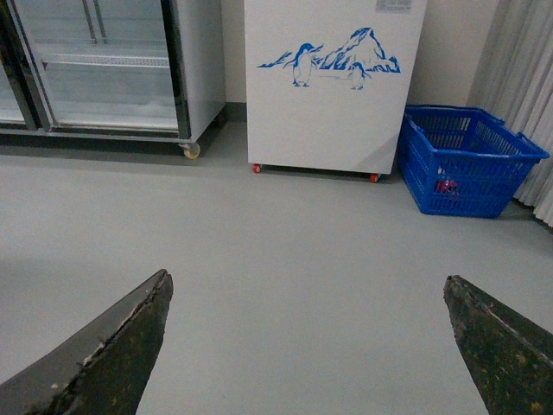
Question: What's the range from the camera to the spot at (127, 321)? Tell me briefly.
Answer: Along the camera's viewing axis, the spot at (127, 321) is 7.6 centimetres out.

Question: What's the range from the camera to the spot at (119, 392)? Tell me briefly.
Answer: Along the camera's viewing axis, the spot at (119, 392) is 7.4 centimetres out.

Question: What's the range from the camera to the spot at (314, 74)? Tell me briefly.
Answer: Along the camera's viewing axis, the spot at (314, 74) is 106.4 centimetres out.

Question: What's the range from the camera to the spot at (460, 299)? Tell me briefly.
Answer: Along the camera's viewing axis, the spot at (460, 299) is 9.3 centimetres out.

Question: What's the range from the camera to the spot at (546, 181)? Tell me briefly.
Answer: Along the camera's viewing axis, the spot at (546, 181) is 101.1 centimetres out.

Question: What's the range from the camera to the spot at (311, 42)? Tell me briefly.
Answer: Along the camera's viewing axis, the spot at (311, 42) is 102.3 centimetres out.

